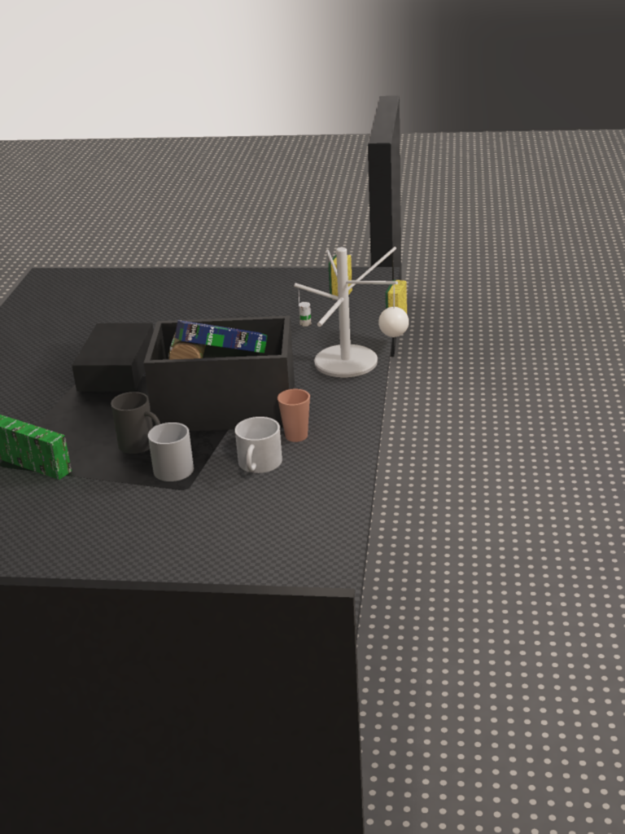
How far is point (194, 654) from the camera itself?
1.731 metres

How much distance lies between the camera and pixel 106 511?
84.40 inches

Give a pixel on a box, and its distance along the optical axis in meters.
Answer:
(220, 336), 2.352 meters

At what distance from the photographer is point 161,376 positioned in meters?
2.317

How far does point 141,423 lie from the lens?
2.289m

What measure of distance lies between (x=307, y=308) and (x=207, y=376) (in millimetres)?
341

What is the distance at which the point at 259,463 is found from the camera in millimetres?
2219

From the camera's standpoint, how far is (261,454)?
2.209 meters

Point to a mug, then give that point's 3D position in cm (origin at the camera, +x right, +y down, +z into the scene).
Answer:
(258,445), at (-10.8, 5.6, 219.7)

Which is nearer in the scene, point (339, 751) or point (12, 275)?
point (339, 751)

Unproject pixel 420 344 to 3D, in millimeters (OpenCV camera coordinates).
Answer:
(414, -277, 4228)

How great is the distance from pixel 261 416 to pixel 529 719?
960mm

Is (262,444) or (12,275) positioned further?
(12,275)

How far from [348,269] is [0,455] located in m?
0.911

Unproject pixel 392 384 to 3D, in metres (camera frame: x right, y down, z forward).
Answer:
(0.289, -0.119, 3.976)

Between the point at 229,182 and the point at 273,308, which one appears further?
the point at 229,182

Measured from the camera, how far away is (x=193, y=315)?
288.7 cm

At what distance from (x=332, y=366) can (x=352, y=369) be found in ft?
0.168

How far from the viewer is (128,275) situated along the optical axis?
10.296 ft
